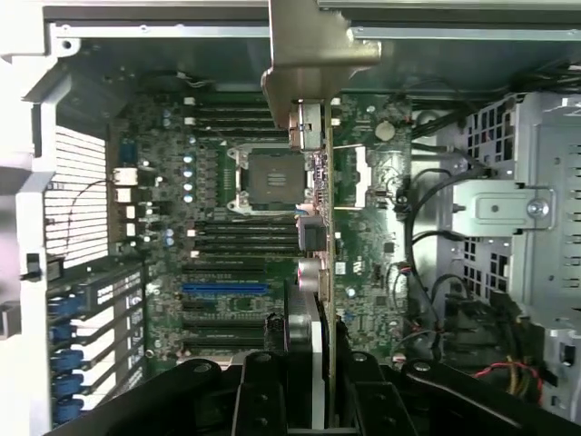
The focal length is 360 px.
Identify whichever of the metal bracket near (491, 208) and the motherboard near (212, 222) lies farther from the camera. The motherboard.
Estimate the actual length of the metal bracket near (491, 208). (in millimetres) Around 85 mm long.
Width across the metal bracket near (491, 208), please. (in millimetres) 48 mm or so.
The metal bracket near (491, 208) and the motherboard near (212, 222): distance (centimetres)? About 26 cm.
